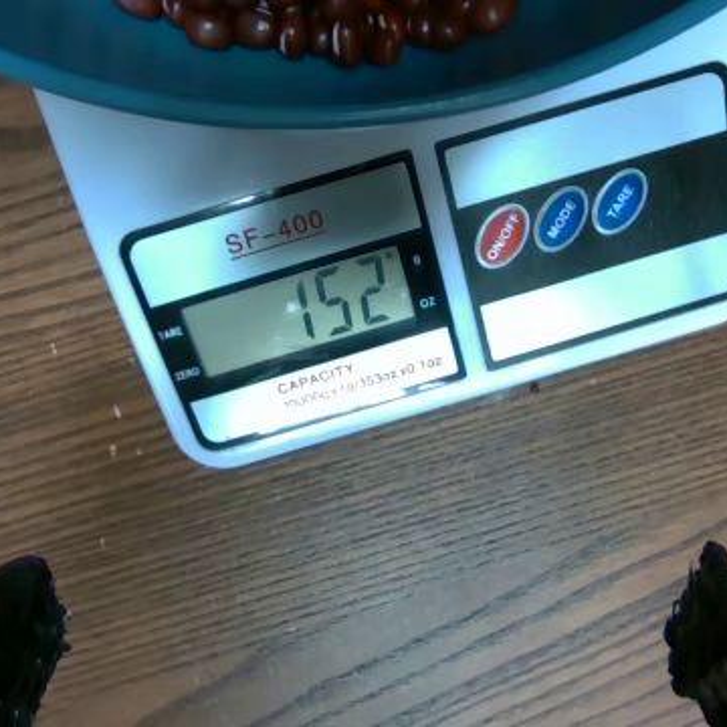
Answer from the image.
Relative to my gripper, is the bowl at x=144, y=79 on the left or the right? left
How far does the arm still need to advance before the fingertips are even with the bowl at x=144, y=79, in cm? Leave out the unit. 0.7
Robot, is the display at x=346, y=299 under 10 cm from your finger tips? yes
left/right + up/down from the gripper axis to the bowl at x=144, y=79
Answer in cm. left by 2.5; up by 6.9
